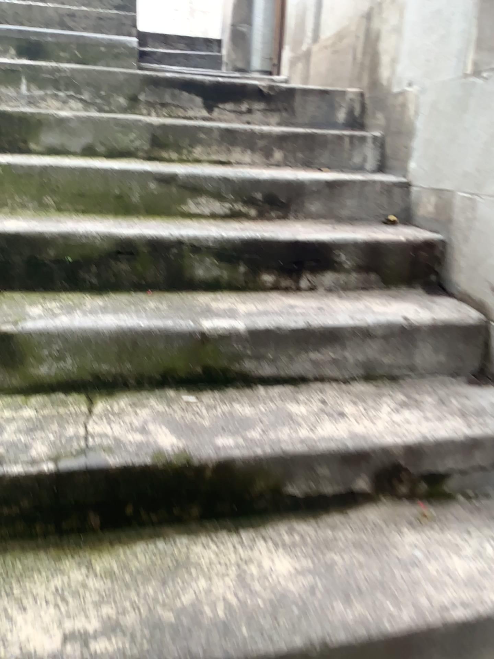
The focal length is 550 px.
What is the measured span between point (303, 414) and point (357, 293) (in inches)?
19.9

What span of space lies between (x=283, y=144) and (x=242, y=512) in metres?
1.49

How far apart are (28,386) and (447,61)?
1.57m

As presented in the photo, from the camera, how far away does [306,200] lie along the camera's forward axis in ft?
6.25

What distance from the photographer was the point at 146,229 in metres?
1.60

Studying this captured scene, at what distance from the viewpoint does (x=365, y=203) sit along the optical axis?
196 centimetres

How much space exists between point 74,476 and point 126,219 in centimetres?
88

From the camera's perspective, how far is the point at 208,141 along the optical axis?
2.06 m

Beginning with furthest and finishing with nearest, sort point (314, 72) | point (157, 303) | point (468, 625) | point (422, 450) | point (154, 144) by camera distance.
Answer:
point (314, 72) > point (154, 144) > point (157, 303) > point (422, 450) > point (468, 625)

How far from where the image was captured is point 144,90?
2307 millimetres

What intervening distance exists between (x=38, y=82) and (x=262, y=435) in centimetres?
180

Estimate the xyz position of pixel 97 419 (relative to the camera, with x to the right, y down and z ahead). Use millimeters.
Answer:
(-322, 212, 1187)

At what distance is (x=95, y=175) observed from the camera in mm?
1761

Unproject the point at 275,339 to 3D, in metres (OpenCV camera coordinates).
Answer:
(0.07, 0.04, 1.38)

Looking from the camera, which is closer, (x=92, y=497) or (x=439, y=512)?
(x=92, y=497)

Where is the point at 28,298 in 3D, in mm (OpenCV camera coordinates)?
(-563, -61, 1411)

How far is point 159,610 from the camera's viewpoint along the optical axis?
0.92 m

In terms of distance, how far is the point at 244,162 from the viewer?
206cm

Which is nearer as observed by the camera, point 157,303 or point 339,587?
point 339,587

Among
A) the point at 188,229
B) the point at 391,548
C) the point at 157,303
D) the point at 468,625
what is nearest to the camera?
the point at 468,625

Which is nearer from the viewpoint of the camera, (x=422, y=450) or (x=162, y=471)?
(x=162, y=471)

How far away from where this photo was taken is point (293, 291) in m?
1.61

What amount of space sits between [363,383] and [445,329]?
28 centimetres
